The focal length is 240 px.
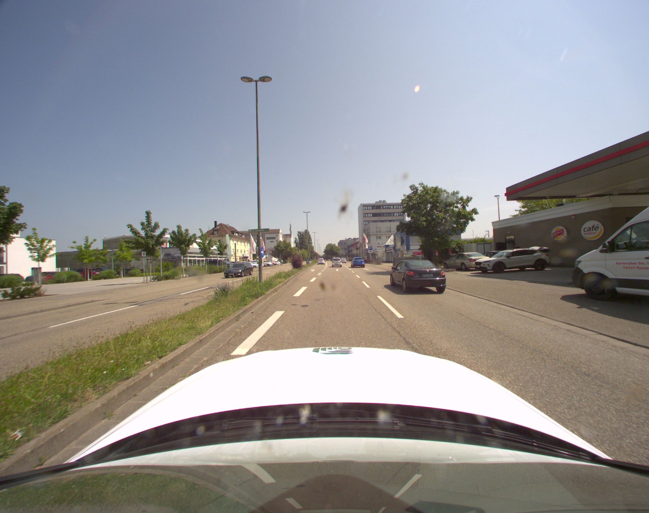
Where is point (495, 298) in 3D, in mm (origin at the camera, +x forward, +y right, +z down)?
(8450, 5793, 1488)

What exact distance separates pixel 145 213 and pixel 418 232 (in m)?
23.8

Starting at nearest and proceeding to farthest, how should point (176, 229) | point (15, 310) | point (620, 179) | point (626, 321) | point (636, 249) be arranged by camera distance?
point (626, 321) → point (636, 249) → point (15, 310) → point (620, 179) → point (176, 229)

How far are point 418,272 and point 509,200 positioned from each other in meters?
12.3

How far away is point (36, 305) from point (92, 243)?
26241mm

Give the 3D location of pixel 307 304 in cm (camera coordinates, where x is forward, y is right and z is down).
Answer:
(837, -76, 168)

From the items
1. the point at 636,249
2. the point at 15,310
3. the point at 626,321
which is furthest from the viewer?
the point at 15,310

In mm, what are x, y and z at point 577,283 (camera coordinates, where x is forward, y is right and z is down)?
(7436, 7597, 870)

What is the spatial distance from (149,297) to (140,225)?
10280mm

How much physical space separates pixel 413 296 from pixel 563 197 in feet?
50.4

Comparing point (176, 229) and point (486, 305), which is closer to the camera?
point (486, 305)

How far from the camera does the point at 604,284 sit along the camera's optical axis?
672cm

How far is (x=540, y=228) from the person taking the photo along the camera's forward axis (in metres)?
20.2

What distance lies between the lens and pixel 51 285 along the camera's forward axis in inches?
1007

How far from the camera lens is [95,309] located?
387 inches

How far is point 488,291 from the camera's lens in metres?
9.83

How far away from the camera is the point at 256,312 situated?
23.8 feet

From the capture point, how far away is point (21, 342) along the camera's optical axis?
18.3ft

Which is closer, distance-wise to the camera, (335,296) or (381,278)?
(335,296)

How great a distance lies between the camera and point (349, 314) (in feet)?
22.1

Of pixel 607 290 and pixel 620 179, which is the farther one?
pixel 620 179

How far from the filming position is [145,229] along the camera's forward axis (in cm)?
2013

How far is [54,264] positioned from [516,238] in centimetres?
6910
